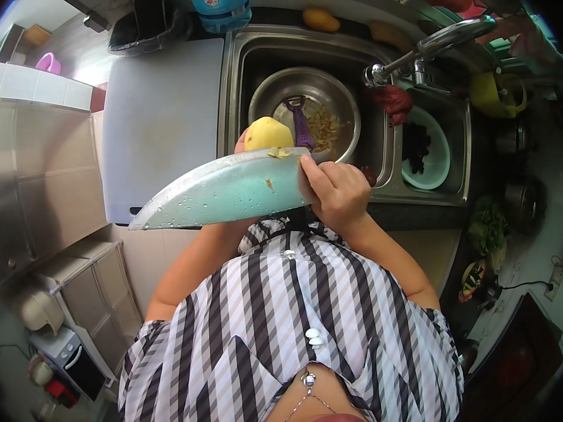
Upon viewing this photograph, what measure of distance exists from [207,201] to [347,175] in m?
0.175

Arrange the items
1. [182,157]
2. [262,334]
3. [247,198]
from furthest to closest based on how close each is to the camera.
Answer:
[182,157], [247,198], [262,334]

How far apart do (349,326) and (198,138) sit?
428mm

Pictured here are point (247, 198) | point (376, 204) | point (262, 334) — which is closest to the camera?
point (262, 334)

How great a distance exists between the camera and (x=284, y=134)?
0.270 meters

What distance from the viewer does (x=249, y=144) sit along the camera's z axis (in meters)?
0.269

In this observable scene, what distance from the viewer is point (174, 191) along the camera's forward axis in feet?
0.644

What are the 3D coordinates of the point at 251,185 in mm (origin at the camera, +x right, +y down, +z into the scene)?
(-33, -29, 236)

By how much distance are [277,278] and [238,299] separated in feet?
0.143

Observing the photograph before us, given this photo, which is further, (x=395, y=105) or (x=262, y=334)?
(x=395, y=105)

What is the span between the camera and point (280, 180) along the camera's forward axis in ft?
0.840

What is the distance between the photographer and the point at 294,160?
0.272m

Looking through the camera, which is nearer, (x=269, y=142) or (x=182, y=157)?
(x=269, y=142)

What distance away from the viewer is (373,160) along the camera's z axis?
591mm

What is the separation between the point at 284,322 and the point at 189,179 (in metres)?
0.165

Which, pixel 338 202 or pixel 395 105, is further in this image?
pixel 395 105

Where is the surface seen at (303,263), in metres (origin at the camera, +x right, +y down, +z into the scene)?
(0.024, 0.057, 0.226)

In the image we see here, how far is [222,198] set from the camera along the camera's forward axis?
0.217m

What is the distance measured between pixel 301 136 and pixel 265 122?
0.425 metres

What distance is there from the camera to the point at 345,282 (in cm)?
20.9

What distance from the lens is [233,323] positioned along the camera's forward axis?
0.567ft

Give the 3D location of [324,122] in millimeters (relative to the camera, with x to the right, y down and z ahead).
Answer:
(147, -297, 675)

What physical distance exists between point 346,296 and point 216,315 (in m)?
0.127
